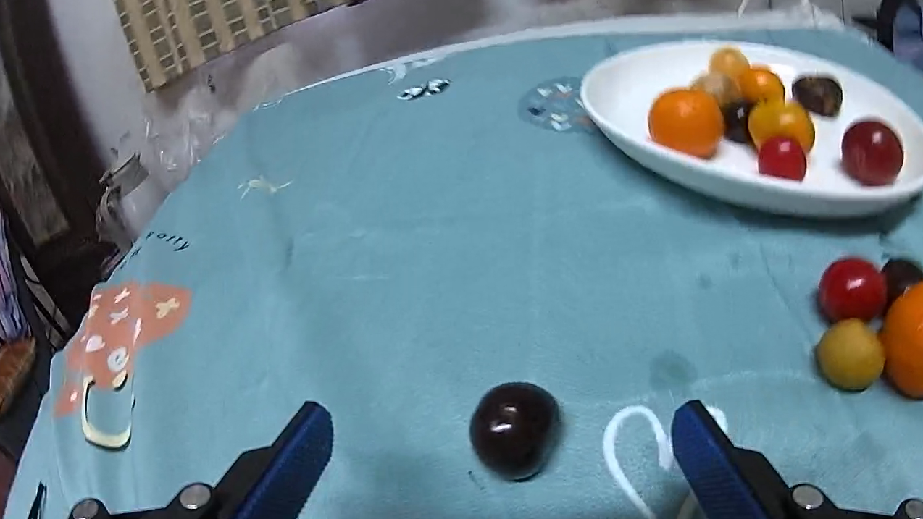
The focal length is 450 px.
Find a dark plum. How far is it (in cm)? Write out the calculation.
Position in the image: (515, 439)
Opposite edges: (475, 410), (552, 447)
Size in the image = sqrt((552 - 475)^2 + (447 - 410)^2) = 85 px
Actual size ≈ 2.6 cm
Distance = focal length * actual size / size in the image = 450 * 2.6 / 85 = 13.8 cm
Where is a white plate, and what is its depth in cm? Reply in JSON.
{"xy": [719, 178], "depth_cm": 18.4}
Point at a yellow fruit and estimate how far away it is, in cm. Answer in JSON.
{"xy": [849, 355], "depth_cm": 12.1}
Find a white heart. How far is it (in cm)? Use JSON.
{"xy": [655, 472], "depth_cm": 12.8}
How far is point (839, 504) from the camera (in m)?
0.100
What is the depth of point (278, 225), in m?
0.273
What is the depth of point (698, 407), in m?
0.100
